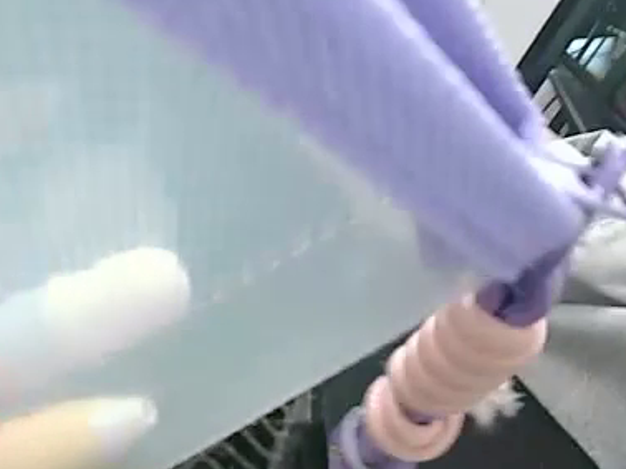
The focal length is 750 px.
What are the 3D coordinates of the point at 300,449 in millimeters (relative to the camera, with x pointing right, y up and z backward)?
(-2, -33, -114)

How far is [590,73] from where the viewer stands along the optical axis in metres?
1.205

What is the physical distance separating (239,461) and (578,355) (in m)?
0.429

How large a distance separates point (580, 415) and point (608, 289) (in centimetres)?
8.6

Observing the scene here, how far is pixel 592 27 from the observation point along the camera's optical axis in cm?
117.6

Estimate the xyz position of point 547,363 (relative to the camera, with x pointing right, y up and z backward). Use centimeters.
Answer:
(16.0, -8.8, -49.9)

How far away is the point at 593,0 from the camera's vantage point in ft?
3.737

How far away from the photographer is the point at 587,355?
0.483 metres

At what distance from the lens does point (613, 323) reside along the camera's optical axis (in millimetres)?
471

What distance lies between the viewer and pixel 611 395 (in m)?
0.475

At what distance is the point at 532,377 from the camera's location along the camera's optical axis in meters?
0.500

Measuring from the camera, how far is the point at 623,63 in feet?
3.790

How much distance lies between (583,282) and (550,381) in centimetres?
7.1

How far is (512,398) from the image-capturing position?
0.484 metres

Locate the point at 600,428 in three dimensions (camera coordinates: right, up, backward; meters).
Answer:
(0.188, -0.127, -0.475)
